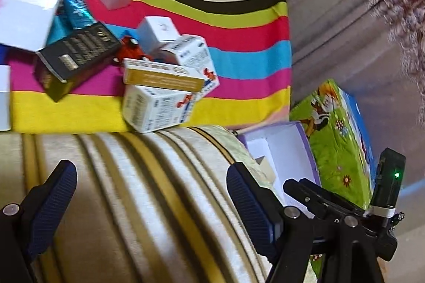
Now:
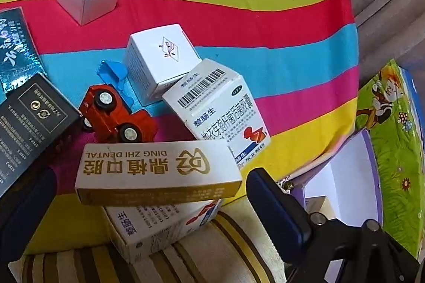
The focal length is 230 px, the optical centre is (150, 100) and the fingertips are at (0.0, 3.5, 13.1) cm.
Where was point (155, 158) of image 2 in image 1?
[163, 65]
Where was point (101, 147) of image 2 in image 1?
[135, 60]
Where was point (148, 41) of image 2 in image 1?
[154, 21]
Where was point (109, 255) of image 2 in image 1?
[129, 134]
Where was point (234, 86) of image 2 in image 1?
[199, 42]
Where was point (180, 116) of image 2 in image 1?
[173, 52]
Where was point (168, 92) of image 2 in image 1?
[164, 46]
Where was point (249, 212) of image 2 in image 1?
[210, 128]
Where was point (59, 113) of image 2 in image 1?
[114, 40]
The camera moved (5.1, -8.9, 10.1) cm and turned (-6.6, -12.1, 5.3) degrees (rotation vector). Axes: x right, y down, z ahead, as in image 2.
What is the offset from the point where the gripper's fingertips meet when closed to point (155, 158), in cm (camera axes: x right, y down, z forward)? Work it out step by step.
Match in image 1: (163, 65)
Lens distortion: small
With the camera's turn undone = (163, 65) rotated by (6.6, 12.1, -5.3) degrees = (209, 32)
Disparity in y = 32 − 158 = -126 px
Pixels from centre = 32 − 100 = -68 px
Depth = (focal length × move down − pixels from centre × move ahead) / disparity = (230 × (-8.9) − (-68) × 10.1) / (-126) = (-2047 − (-686.8)) / (-126) = -1360.2 / (-126) = 10.8 cm
Right of the camera = (x − centre x) × depth / focal length = (155 − 150) × 10.8 / 230 = 0.2 cm
Down from the camera = (y − centre y) × depth / focal length = (158 − 100) × 10.8 / 230 = 2.7 cm
Offset = (right, down, depth) − fingertips = (0.2, 2.7, 10.8) − (0.0, 3.5, 13.1) = (0.2, -0.8, -2.3) cm
Would the fingertips close on that exact spot? maybe
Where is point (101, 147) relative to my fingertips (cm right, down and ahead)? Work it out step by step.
Match in image 1: (135, 60)
Lens distortion: small
With the camera's turn undone = (135, 60) rotated by (6.6, 12.1, -5.3) degrees = (179, 31)
Disparity in y = 31 − 147 = -116 px
Pixels from centre = 31 − 100 = -69 px
Depth = (focal length × move down − pixels from centre × move ahead) / disparity = (230 × (-8.9) − (-69) × 10.1) / (-116) = (-2047 − (-696.9)) / (-116) = -1350.1 / (-116) = 11.6 cm
Right of the camera = (x − centre x) × depth / focal length = (101 − 150) × 11.6 / 230 = -2.5 cm
Down from the camera = (y − centre y) × depth / focal length = (147 − 100) × 11.6 / 230 = 2.4 cm
Offset = (right, down, depth) − fingertips = (-2.5, 2.4, 11.6) − (0.0, 3.5, 13.1) = (-2.5, -1.1, -1.5) cm
Would the fingertips close on that exact spot? maybe
